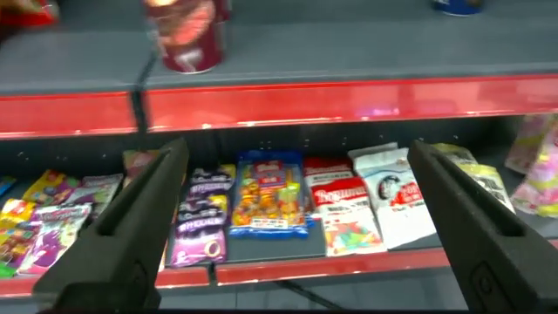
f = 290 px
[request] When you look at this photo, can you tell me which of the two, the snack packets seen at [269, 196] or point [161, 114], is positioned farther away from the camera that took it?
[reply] snack packets seen at [269, 196]
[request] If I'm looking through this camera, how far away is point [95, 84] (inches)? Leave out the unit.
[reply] 11.2
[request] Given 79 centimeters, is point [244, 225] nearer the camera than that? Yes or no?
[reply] yes
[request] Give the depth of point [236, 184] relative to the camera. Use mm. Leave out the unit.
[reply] 676
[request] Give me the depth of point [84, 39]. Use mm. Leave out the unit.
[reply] 358
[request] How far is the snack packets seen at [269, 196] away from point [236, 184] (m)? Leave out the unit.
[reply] 0.087
